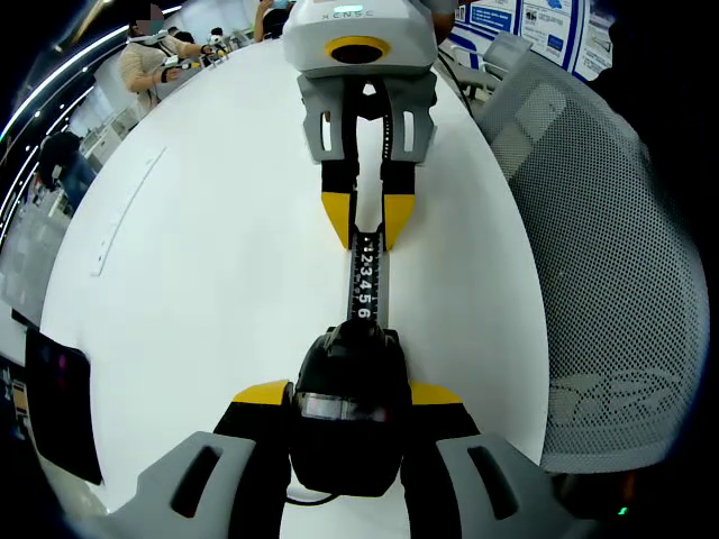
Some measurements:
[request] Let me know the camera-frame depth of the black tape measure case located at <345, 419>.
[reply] about 7.4cm
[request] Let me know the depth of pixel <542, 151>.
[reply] about 17.6cm
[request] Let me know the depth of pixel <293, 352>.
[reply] about 16.5cm
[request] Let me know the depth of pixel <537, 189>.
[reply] about 19.0cm
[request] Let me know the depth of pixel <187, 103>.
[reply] about 47.1cm
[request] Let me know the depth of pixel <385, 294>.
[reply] about 17.8cm
